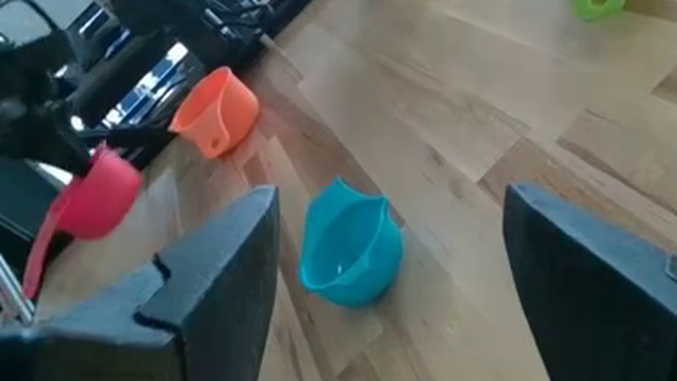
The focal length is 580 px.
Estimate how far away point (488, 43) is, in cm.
40.8
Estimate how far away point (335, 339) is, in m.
0.316
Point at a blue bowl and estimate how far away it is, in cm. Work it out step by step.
Position in the image: (335, 252)
Endpoints: (328, 300), (371, 195)
Apparent size = sqrt((371 - 328)**2 + (300 - 195)**2) = 113 px
True size ~ 6.2 cm
Distance = focal length * true size / apparent size = 580 * 6.2 / 113 = 31.8 cm
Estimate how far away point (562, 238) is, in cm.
8.3
